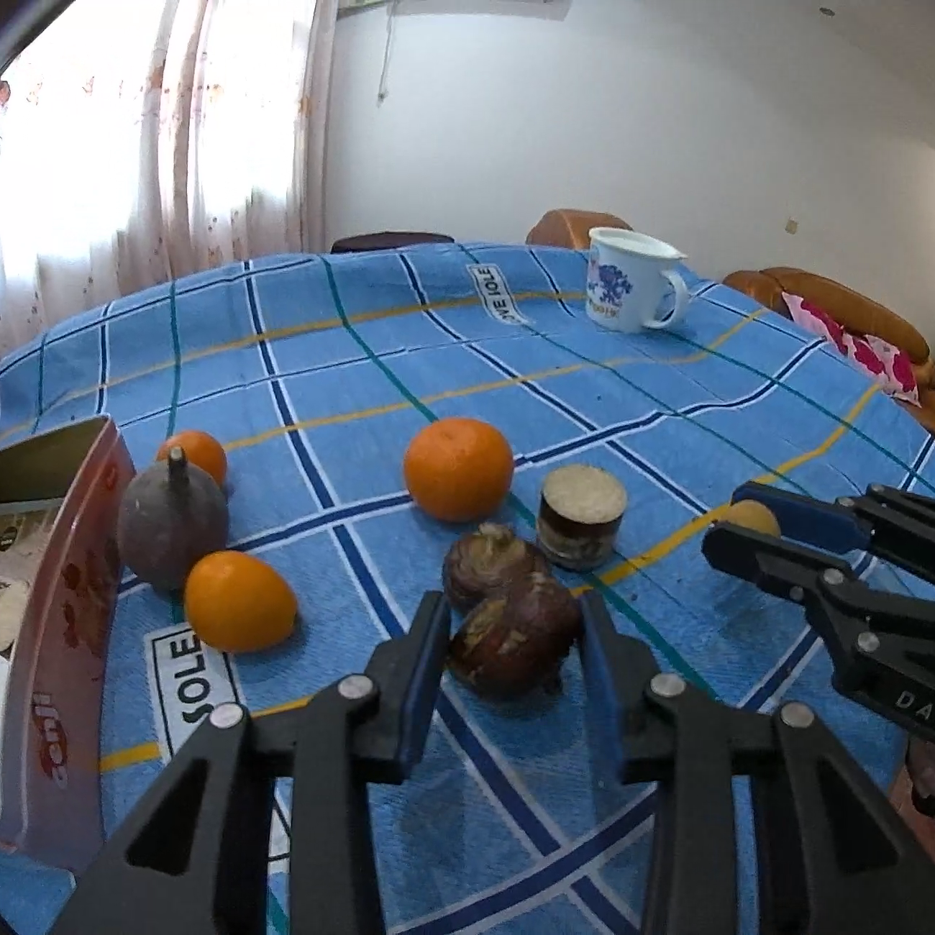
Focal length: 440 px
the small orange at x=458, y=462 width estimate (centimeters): 4.5
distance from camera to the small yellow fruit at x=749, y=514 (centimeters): 14.5
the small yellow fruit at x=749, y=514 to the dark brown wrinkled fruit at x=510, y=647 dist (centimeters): 10.3
